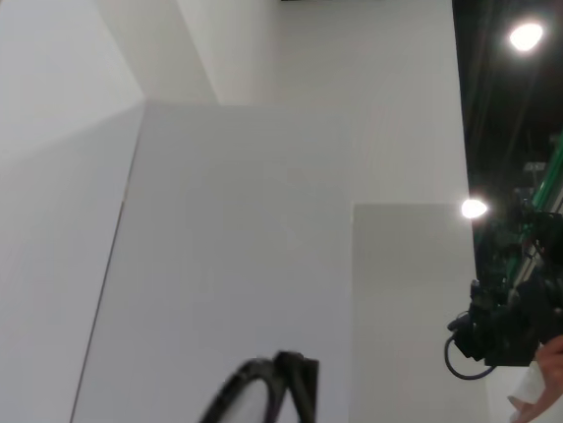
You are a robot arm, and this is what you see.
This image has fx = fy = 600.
Query: Camera distance of point [74, 381]?
A) 0.84 meters B) 3.07 meters C) 1.60 meters D) 5.87 meters
Result: A) 0.84 meters
Query: So how far away from us is point [303, 280] in this picture?
A) 0.58 meters B) 0.36 meters C) 0.93 meters D) 0.23 meters
Result: C) 0.93 meters
Query: Estimate the distance between the camera and point [427, 303].
A) 0.89 meters B) 1.84 meters C) 0.43 meters
Result: B) 1.84 meters
Query: Camera distance of point [268, 55]?
A) 2.31 meters B) 1.53 meters
Result: A) 2.31 meters
